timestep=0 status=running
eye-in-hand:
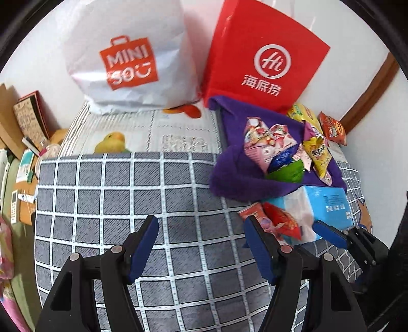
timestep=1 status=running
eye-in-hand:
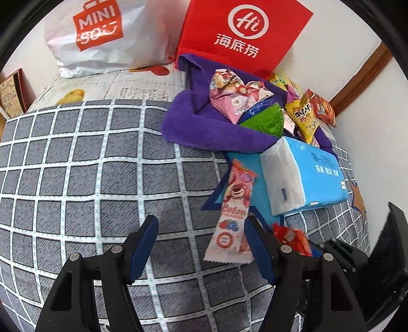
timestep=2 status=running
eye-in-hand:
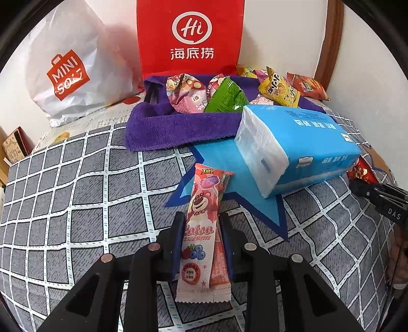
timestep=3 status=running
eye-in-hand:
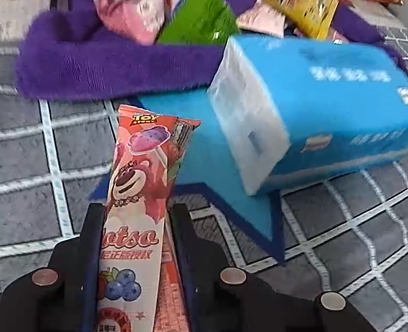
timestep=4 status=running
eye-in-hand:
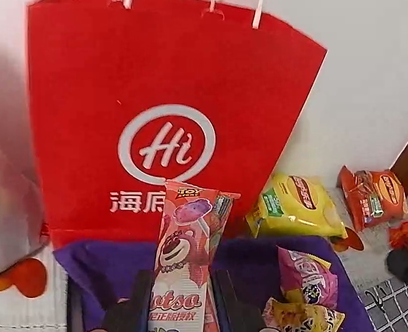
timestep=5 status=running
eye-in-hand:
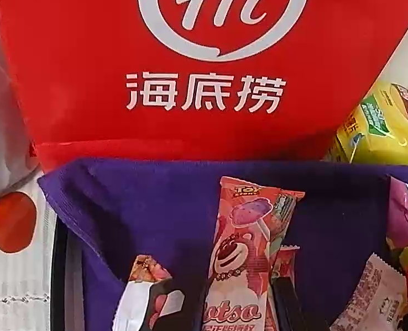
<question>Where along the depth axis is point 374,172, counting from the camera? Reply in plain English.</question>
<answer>Roughly 26.1 centimetres from the viewpoint.</answer>
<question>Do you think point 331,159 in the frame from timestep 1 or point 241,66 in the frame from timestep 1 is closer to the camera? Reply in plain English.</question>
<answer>Point 331,159 in the frame from timestep 1 is nearer.</answer>
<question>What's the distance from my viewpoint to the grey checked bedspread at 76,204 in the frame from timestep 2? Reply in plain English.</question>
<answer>About 12.3 centimetres from the camera.</answer>
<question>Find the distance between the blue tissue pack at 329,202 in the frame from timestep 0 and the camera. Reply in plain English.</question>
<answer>Roughly 19.5 centimetres.</answer>
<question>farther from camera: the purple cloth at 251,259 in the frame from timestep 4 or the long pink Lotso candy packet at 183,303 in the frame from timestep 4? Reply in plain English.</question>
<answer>My answer is the purple cloth.</answer>
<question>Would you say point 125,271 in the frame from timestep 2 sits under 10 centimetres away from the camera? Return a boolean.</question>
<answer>true</answer>
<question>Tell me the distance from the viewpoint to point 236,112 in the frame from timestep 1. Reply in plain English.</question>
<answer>21.1 centimetres, roughly.</answer>
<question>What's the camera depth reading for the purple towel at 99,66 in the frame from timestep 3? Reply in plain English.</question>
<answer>The camera is 19.2 centimetres from the purple towel at 99,66 in the frame from timestep 3.</answer>
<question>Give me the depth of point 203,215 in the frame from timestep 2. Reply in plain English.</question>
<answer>About 10.6 centimetres.</answer>
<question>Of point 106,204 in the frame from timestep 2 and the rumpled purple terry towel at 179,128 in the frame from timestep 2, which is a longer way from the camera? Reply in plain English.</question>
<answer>The rumpled purple terry towel at 179,128 in the frame from timestep 2 is further.</answer>
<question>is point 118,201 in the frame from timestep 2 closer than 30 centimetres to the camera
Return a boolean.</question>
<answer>true</answer>
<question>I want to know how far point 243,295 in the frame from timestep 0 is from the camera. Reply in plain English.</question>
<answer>Approximately 15.6 centimetres.</answer>
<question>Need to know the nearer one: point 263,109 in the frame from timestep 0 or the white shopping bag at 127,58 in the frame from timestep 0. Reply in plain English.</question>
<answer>The white shopping bag at 127,58 in the frame from timestep 0 is in front.</answer>
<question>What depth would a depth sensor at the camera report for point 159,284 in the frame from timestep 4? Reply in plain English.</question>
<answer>Somewhere near 9.9 centimetres.</answer>
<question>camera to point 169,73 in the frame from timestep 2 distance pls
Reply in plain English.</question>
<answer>Its depth is about 28.8 centimetres.</answer>
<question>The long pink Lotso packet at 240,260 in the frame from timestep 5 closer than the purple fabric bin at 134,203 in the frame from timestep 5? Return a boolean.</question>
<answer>true</answer>
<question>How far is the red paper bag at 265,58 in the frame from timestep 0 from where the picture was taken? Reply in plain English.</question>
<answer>Maybe 22.8 centimetres.</answer>
